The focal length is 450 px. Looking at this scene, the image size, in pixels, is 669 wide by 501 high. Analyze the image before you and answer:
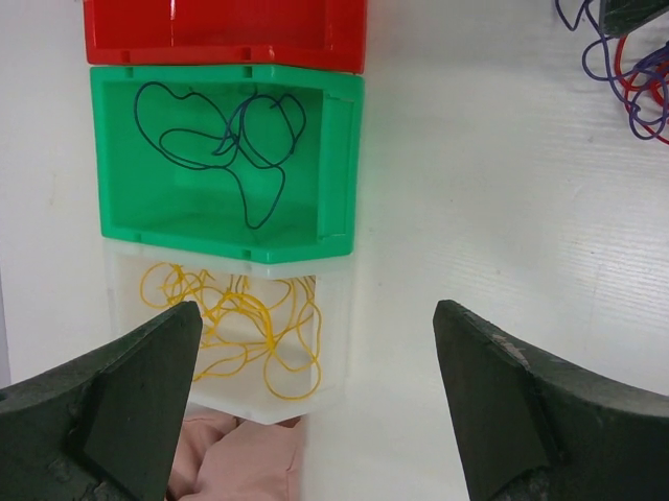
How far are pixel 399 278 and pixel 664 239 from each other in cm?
16.9

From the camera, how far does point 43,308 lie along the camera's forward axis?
0.49 metres

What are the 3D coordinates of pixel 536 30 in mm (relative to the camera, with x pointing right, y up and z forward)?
(124, 135, 279)

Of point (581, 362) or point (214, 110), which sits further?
point (214, 110)

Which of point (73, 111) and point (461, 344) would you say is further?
point (73, 111)

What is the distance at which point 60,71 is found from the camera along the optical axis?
1.334 feet

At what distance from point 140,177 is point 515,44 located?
276 millimetres

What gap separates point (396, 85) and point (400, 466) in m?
0.31

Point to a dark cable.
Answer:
(235, 139)

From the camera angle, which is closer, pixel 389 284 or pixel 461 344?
pixel 461 344

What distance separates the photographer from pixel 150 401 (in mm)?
103

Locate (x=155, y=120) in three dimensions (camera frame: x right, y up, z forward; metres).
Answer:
(-0.139, 0.101, 0.345)

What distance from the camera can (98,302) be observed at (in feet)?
1.50

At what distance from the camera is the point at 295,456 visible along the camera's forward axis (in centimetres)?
39.0

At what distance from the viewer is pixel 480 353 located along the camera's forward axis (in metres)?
0.11

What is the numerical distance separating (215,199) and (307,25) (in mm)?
152

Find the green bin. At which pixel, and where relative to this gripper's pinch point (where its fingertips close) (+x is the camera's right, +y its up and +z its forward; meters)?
(336, 156), offset (0.007, 0.081, 0.147)

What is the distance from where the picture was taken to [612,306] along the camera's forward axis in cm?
30.1

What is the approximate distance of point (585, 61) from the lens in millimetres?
274
